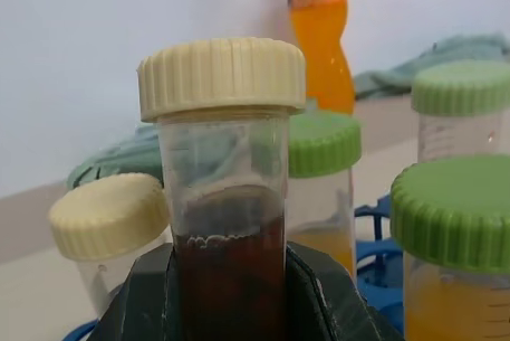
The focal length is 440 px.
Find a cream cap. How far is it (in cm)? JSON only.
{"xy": [221, 77], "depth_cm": 7.1}
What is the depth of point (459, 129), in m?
0.16
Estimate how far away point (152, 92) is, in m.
0.08
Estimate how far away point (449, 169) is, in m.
0.10
